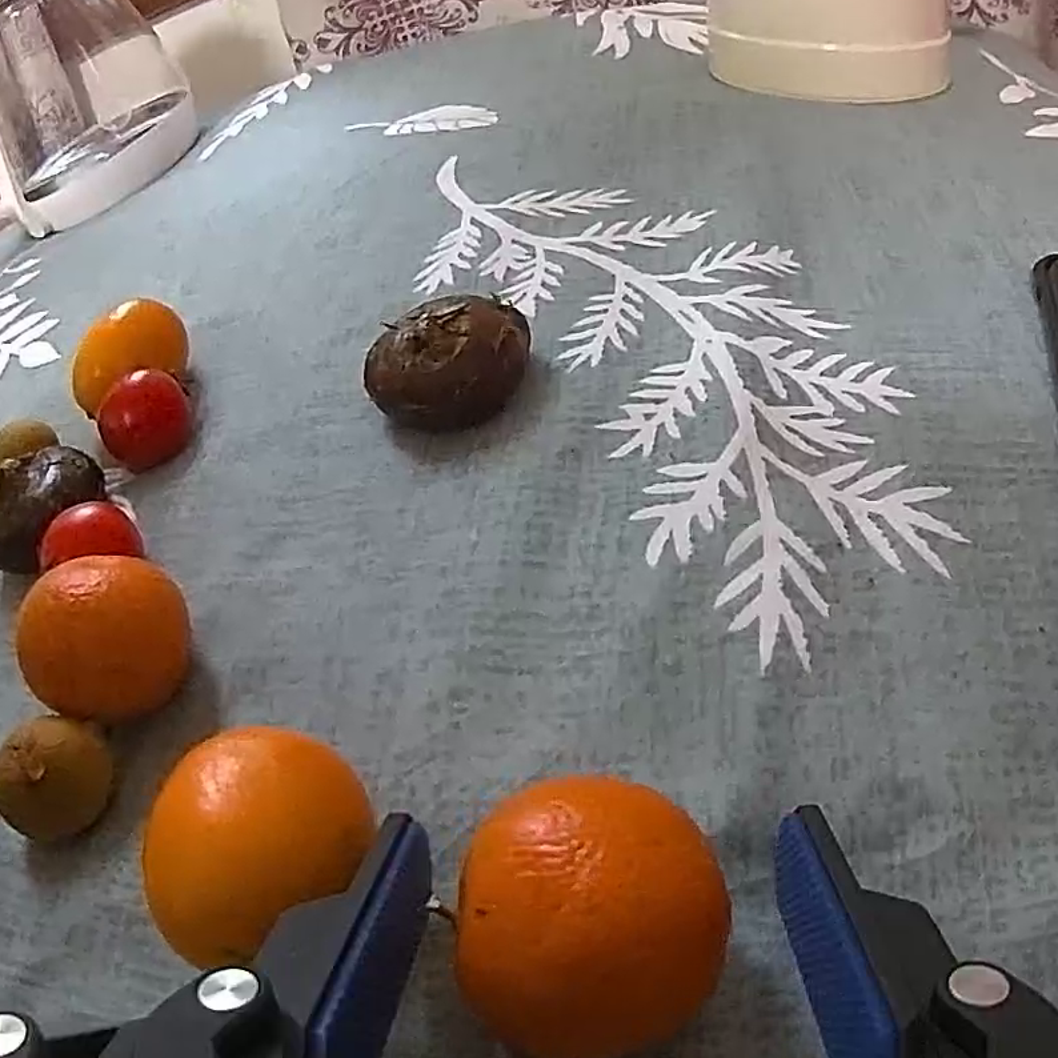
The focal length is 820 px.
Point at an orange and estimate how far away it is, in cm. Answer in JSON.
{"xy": [592, 904], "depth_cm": 9.0}
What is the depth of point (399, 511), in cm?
18.3
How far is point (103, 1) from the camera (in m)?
0.349
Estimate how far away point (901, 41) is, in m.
0.288
